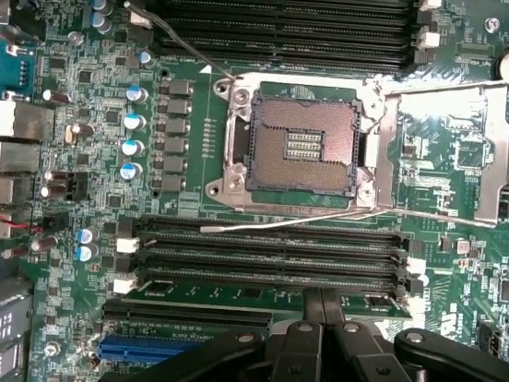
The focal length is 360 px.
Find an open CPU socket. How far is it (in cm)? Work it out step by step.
Position in the image: (299, 142)
Edges: (224, 140), (386, 151)
Span in pixels = √((386 − 224)² + (151 − 140)²) = 162 px
Real span ≈ 8.7 cm
Distance = focal length × real span / span in pixels = 360 × 8.7 / 162 = 19.3 cm
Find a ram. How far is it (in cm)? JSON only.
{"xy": [230, 292], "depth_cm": 18.7}
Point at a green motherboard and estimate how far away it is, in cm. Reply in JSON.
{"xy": [82, 77], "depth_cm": 19.9}
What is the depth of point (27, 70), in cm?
19.5
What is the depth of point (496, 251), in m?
0.20
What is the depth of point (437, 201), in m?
0.20
